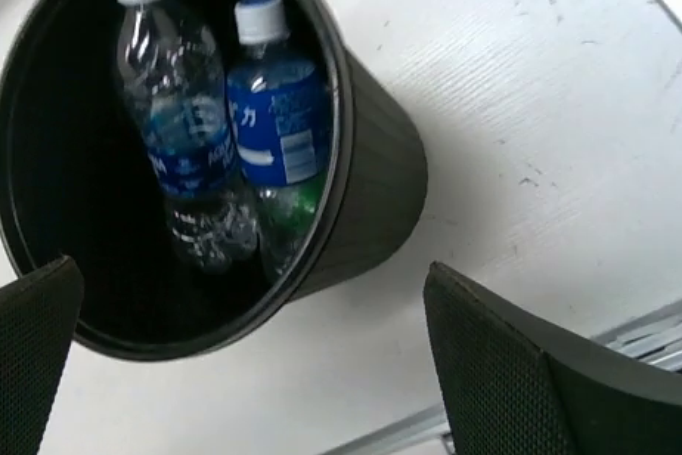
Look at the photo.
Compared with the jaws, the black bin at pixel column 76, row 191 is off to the left.
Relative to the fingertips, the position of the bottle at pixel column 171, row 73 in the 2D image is higher.
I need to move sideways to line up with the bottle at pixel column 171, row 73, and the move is 5.6 cm left.
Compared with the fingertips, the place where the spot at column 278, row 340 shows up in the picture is lower.
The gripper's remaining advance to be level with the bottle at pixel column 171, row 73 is 19.6 cm.
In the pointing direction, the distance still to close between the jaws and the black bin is 18.1 cm.
